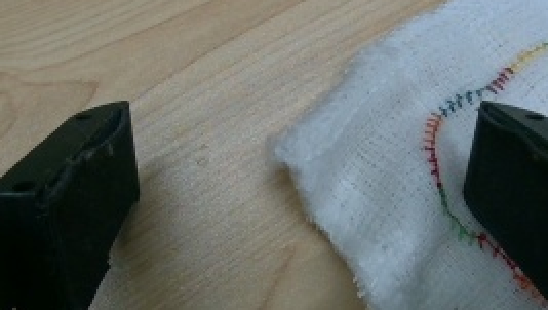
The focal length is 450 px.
Of pixel (526,212) and pixel (146,132), which one is farther from the camera?
Answer:
Pixel (146,132)
Of pixel (58,64) and pixel (407,222), which one is farther from the camera?
Answer:
Pixel (58,64)
Of pixel (413,7) and pixel (257,278), which one is farther from the camera?
Answer:
Pixel (413,7)
Give me the depth of pixel (499,306). Measure in cm. Roughly is fine.
Answer:
About 8 cm
How long would a straight line from pixel (58,64) to pixel (499,306) be, in cm? Roughly is fine.
Answer:
About 12 cm
